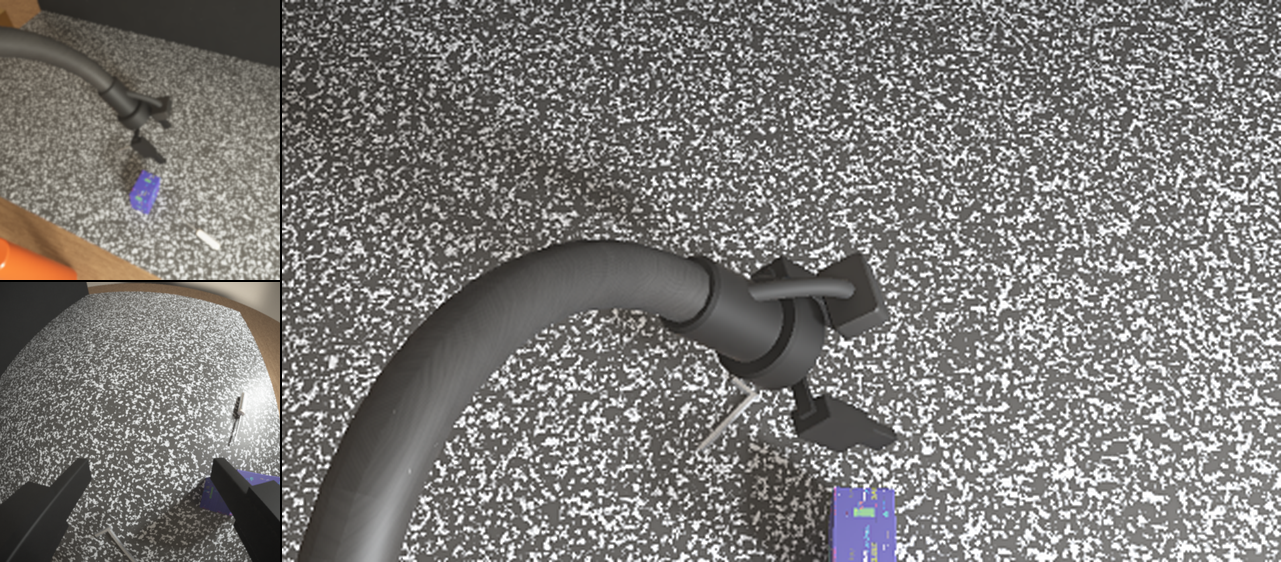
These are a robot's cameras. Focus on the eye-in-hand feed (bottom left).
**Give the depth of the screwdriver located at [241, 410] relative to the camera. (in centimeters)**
25.1cm

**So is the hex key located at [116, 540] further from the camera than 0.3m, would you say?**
No

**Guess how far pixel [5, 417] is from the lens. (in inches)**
11.6in

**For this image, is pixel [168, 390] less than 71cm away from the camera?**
Yes

